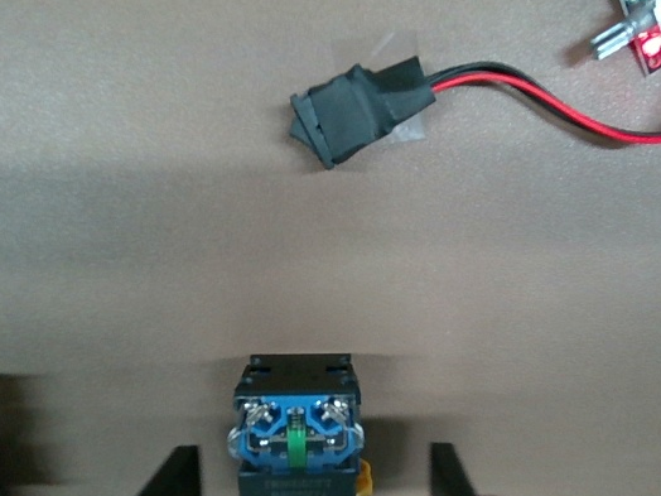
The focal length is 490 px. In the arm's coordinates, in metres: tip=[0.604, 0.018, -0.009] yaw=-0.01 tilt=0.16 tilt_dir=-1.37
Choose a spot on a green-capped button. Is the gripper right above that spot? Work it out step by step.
Green-capped button: at (299, 443)
Where the gripper would land: (316, 463)
Gap right in the picture ≈ -0.003 m
Gap up in the picture ≈ 0.024 m
Picture right, in the arm's axes = (cos(yaw), sin(yaw)) = (cos(-0.01), sin(-0.01)) = (1.000, -0.010)
Picture up, in the arm's axes = (-sin(yaw), cos(yaw)) = (0.010, 1.000)
Move = gap right × picture right + gap up × picture up = -0.003 × (1.000, -0.010) + 0.024 × (0.010, 1.000) = (-0.003, 0.024) m
New position = tip + move = (0.604, 0.018) + (-0.003, 0.024) = (0.601, 0.042) m
Distance to move = √((-0.003)² + 0.024²) = 0.024 m
Lined up (within 0.02 m)? 0.024 ≥ 0.02, so no
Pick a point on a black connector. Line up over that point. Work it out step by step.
Black connector: at (356, 97)
Where the gripper would land: (316, 463)
Gap right in the picture ≈ 0.014 m
Gap up in the picture ≈ 0.114 m
Picture right, in the arm's axes = (cos(yaw), sin(yaw)) = (cos(-0.01), sin(-0.01)) = (1.000, -0.010)
Picture up, in the arm's axes = (-sin(yaw), cos(yaw)) = (0.010, 1.000)
Move = gap right × picture right + gap up × picture up = 0.014 × (1.000, -0.010) + 0.114 × (0.010, 1.000) = (0.015, 0.114) m
New position = tip + move = (0.604, 0.018) + (0.015, 0.114) = (0.619, 0.132) m
Distance to move = √(0.015² + 0.114²) = 0.115 m
Already lined up (within 0.02 m)? 0.115 ≥ 0.02, so no
